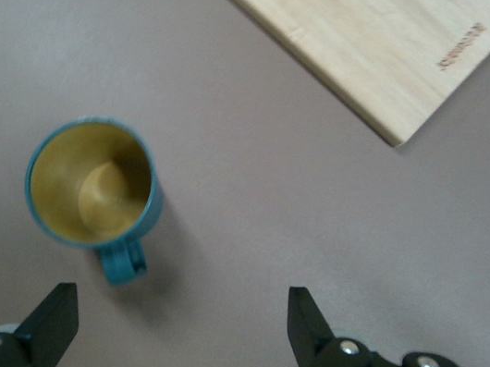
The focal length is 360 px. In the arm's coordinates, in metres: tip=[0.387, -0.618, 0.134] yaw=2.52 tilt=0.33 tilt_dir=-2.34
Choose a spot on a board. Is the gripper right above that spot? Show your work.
Board: pixel (391, 23)
Where the gripper would land: (186, 283)
Offset right in the image: about 0.204 m
Offset up in the image: about 0.241 m
Image right, in the arm's axes = (cos(yaw), sin(yaw)) = (cos(2.52), sin(2.52)) = (-0.813, 0.582)
Image up, in the arm's axes = (-sin(yaw), cos(yaw)) = (-0.582, -0.813)
Move = offset right * image right + offset up * image up = 0.204 * (-0.813, 0.582) + 0.241 * (-0.582, -0.813) = (-0.306, -0.077) m
Goal = tip + move = (0.387, -0.618) + (-0.306, -0.077) = (0.081, -0.695) m
Distance to move = sqrt((-0.306)^2 + (-0.077)^2) = 0.316 m
Lined up (within 0.02 m)? 0.316 >= 0.02, so no
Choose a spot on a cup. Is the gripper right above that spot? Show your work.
Cup: pixel (93, 193)
Where the gripper would land: (186, 283)
Offset right in the image: about -0.082 m
Offset up in the image: about 0.078 m
Image right, in the arm's axes = (cos(yaw), sin(yaw)) = (cos(2.52), sin(2.52)) = (-0.813, 0.582)
Image up, in the arm's axes = (-sin(yaw), cos(yaw)) = (-0.582, -0.813)
Move = offset right * image right + offset up * image up = -0.082 * (-0.813, 0.582) + 0.078 * (-0.582, -0.813) = (0.021, -0.111) m
Goal = tip + move = (0.387, -0.618) + (0.021, -0.111) = (0.408, -0.729) m
Distance to move = sqrt(0.021^2 + (-0.111)^2) = 0.113 m
Lined up (within 0.02 m)? 0.113 >= 0.02, so no
